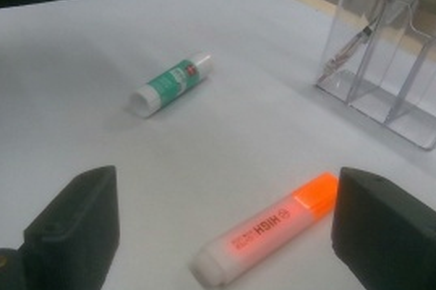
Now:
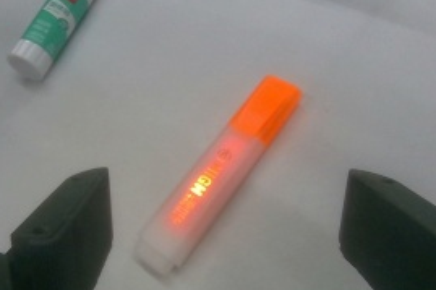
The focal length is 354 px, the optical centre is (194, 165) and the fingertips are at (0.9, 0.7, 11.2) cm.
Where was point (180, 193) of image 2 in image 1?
[244, 227]
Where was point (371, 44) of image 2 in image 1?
[406, 180]
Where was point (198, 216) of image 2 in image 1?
[254, 249]
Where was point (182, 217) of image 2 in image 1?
[241, 245]
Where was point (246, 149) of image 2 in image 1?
[301, 216]
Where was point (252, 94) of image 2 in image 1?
[312, 180]
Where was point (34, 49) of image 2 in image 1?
[153, 95]
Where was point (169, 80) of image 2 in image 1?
[246, 152]
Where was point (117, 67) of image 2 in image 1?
[208, 129]
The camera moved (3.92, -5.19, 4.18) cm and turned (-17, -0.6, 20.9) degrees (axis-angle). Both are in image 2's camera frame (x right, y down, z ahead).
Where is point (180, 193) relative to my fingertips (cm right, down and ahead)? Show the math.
Match in image 1: (244, 227)
Lens distortion: small
Corrected for the turn = (244, 227) rotated by (17, 0.6, -20.9) degrees = (248, 101)
Disparity in y = 101 − 193 = -92 px
Pixels from centre = 101 − 165 = -64 px
Depth = (focal length × move down − pixels from centre × move ahead) ÷ disparity = (354 × (-5.19) − (-64) × 4.18) ÷ (-92) = (-1837.26 − (-267.52)) ÷ (-92) = -1569.74 ÷ (-92) = 17.1 cm
Right of the camera = (x − centre x) × depth ÷ focal length = (180 − 194) × 17.1 ÷ 354 = -0.7 cm
Down from the camera = (y − centre y) × depth ÷ focal length = (193 − 165) × 17.1 ÷ 354 = 1.4 cm
Offset = (right, down, depth) − fingertips = (-0.7, 1.4, 17.1) − (0.9, 0.7, 11.2) = (-1.6, 0.7, 5.9) cm
Between the fingers? no
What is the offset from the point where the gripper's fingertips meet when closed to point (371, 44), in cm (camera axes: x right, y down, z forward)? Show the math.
Match in image 1: (406, 180)
Lens distortion: small
Corrected for the turn = (406, 180) rotated by (17, 0.6, -20.9) degrees = (396, -10)
Disparity in y = -10 − 44 = -54 px
Pixels from centre = -10 − 165 = -175 px
Depth = (focal length × move down − pixels from centre × move ahead) ÷ disparity = (354 × (-5.19) − (-175) × 4.18) ÷ (-54) = (-1837.26 − (-731.5)) ÷ (-54) = -1105.76 ÷ (-54) = 20.5 cm
Right of the camera ≈ 10.4 cm
Down from the camera ≈ -7.1 cm
Offset = (right, down, depth) − fingertips = (10.4, -7.1, 20.5) − (0.9, 0.7, 11.2) = (9.5, -7.8, 9.3) cm
Between the fingers? no
